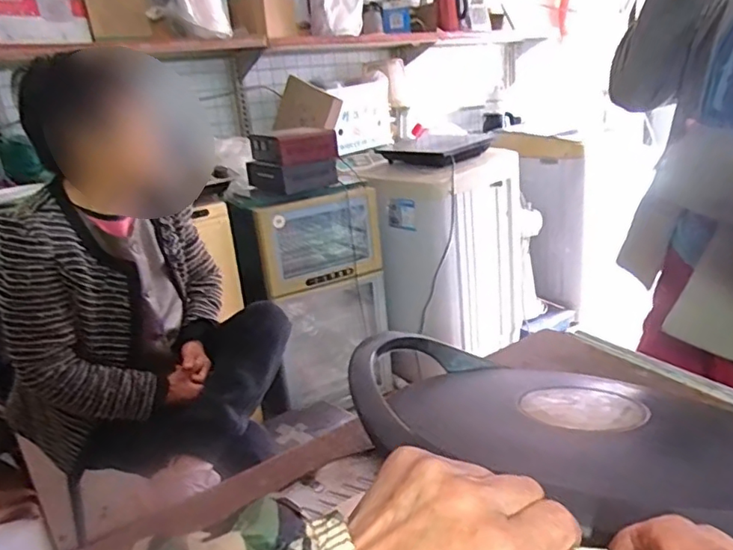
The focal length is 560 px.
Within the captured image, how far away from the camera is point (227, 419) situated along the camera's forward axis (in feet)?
3.580

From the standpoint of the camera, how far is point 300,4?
7.106 feet

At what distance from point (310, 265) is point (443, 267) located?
19.89 inches

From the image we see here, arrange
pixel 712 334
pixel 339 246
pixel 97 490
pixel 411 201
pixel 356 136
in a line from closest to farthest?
1. pixel 712 334
2. pixel 97 490
3. pixel 411 201
4. pixel 339 246
5. pixel 356 136

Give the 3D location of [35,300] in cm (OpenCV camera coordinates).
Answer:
(-59.2, 4.6, 99.5)

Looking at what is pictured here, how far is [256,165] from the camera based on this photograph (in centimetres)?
188.6

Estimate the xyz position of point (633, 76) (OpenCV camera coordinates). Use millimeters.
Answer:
(440, -328, 918)

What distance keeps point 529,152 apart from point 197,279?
1738 millimetres

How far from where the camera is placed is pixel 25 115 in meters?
0.911

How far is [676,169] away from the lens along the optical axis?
89.2 cm

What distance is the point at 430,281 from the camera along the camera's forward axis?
78.11 inches

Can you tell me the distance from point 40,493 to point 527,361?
50.93 inches

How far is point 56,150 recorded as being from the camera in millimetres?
956

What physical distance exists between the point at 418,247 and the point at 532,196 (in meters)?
0.835

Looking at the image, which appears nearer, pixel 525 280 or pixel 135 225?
pixel 135 225

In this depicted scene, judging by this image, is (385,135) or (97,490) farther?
(385,135)

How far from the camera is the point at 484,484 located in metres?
0.278

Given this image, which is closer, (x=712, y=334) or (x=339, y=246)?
(x=712, y=334)

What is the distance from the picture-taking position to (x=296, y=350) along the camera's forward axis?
2487 mm

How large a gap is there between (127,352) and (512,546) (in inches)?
39.56

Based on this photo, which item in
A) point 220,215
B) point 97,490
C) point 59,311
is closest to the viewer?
point 59,311

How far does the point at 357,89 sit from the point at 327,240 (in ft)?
2.195

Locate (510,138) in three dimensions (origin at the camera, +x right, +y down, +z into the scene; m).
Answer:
(0.656, -0.622, 2.533)
